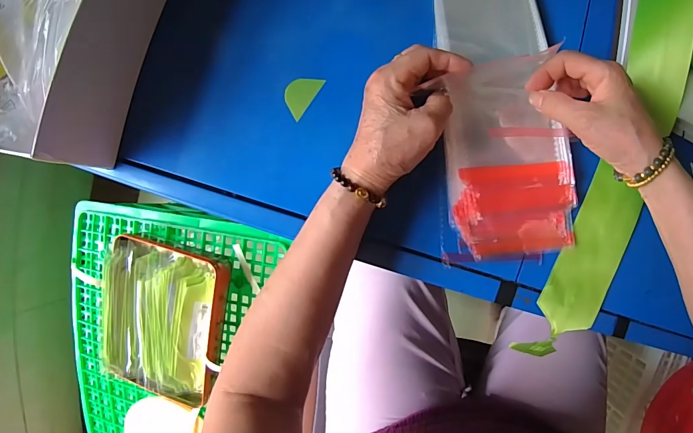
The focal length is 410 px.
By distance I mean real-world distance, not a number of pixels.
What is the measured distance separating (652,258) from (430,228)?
8.92 inches

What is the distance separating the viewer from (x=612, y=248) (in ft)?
1.05

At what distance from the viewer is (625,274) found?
319mm

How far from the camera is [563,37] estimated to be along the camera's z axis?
1.060 ft

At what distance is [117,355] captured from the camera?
1.828 ft

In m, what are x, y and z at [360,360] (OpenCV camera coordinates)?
(0.013, 0.164, 0.451)

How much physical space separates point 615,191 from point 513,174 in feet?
0.35

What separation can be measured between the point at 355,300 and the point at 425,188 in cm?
17.7

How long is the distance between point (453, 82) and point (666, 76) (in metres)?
0.20

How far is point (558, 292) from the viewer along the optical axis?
1.079 feet

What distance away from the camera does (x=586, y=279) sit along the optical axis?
1.068 ft

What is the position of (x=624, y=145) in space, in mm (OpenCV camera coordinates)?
(186, -52, 229)

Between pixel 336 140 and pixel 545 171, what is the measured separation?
0.598 ft

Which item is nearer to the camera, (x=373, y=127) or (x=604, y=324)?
(x=373, y=127)

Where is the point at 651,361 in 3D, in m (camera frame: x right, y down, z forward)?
(0.522, 0.248, 0.529)

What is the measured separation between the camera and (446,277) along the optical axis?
341mm

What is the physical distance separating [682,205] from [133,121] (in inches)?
19.07

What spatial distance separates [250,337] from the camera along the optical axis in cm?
28.3

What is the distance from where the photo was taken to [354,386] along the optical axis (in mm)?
454

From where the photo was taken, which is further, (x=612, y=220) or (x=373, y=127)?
(x=612, y=220)
